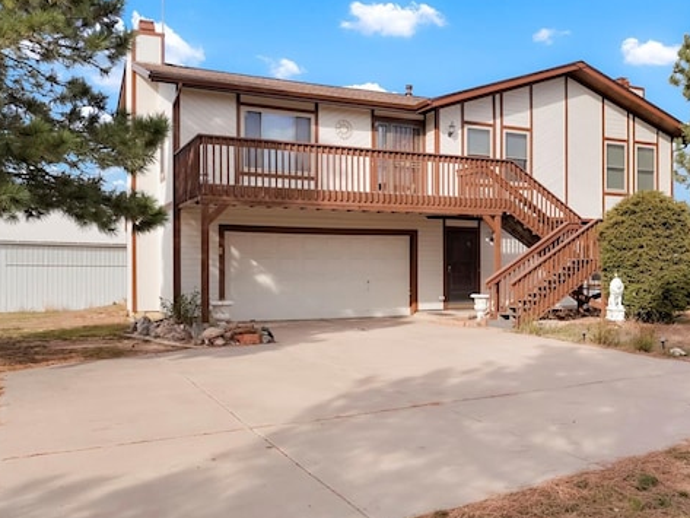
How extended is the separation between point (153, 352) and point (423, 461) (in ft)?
22.0

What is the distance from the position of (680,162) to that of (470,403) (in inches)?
580

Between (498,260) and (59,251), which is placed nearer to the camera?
(498,260)

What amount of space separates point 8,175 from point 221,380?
3856 mm

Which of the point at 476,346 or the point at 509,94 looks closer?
the point at 476,346

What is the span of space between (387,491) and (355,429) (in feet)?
4.52

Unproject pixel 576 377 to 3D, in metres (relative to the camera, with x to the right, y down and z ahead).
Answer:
(2.81, 1.43, 7.15)

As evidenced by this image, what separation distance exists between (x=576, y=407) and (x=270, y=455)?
3016mm

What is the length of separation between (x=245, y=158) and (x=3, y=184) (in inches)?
234

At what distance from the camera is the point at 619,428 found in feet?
16.2

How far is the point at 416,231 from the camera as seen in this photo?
16.1 meters

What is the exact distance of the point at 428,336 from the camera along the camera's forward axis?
37.1 ft

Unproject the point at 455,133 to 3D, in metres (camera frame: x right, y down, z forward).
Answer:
(2.96, -3.34, 15.78)

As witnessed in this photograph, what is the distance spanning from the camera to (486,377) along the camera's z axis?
7.27m

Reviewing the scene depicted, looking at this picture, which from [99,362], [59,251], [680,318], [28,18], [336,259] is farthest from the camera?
[59,251]

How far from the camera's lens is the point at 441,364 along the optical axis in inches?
326

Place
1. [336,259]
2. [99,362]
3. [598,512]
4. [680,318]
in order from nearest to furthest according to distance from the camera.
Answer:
[598,512], [99,362], [680,318], [336,259]

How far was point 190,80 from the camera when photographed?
13473 millimetres

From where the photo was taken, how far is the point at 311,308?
1524 centimetres

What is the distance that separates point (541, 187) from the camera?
1447 centimetres

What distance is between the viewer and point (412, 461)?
4.20 meters

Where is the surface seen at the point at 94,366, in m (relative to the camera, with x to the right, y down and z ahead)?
(-3.39, 1.46, 8.52)

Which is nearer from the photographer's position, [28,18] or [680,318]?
[28,18]
